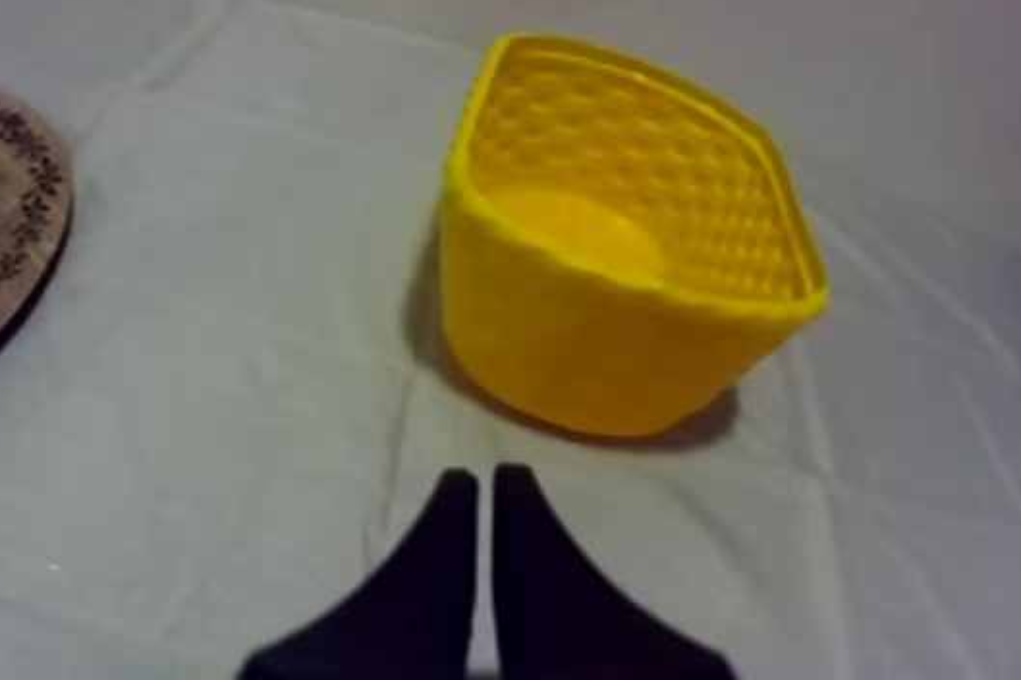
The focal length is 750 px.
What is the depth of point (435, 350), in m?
0.366
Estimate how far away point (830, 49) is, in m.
0.604
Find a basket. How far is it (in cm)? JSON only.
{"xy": [649, 294], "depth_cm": 27.2}
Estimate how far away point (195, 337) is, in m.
0.326
